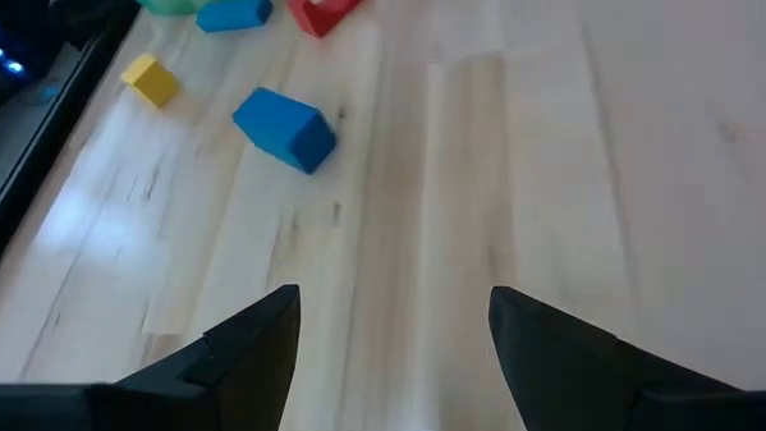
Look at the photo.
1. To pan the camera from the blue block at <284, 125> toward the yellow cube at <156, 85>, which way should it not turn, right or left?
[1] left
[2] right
[2]
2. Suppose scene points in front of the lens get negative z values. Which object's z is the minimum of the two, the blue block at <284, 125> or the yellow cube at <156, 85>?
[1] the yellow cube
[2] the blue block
[1]
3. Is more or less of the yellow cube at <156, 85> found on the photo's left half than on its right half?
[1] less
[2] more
[2]
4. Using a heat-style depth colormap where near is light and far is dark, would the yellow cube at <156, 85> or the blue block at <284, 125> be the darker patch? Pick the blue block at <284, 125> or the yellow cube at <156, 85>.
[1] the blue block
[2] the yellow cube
[2]
